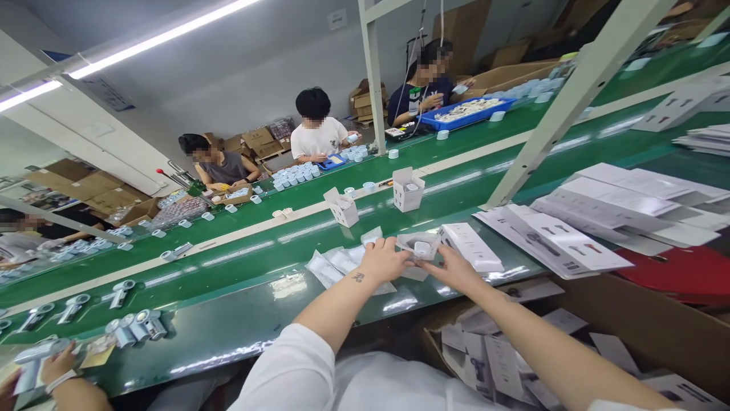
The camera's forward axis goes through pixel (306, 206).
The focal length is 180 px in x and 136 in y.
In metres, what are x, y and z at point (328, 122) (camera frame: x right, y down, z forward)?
(0.154, -0.779, 1.255)

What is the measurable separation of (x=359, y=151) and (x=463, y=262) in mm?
1061

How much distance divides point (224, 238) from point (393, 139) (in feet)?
4.534

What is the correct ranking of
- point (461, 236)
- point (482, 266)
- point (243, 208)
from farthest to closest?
point (243, 208), point (461, 236), point (482, 266)

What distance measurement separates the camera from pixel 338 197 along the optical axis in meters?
0.719

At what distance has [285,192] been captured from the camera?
1.210 meters

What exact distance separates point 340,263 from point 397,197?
0.417 m

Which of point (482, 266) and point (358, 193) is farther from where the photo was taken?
point (358, 193)

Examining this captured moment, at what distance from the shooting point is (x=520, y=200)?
0.671 m

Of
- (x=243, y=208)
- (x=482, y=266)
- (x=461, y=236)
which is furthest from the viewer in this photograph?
(x=243, y=208)

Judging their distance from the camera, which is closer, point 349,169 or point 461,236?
point 461,236

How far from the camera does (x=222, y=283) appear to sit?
0.811 metres

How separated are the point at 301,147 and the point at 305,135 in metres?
0.128

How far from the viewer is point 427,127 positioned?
119.5cm

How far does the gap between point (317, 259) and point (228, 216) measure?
90.0 cm

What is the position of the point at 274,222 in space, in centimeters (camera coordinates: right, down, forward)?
(-17.1, 11.3, 97.5)

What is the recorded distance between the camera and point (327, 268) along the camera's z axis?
631 millimetres

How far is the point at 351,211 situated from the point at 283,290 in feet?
1.556

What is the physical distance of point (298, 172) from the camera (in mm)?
1257

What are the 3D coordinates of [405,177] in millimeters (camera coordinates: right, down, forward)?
(380, -148, 687)

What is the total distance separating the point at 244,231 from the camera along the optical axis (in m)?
0.996

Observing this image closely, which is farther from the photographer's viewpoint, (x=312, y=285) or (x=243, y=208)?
(x=243, y=208)

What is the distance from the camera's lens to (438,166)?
3.045ft
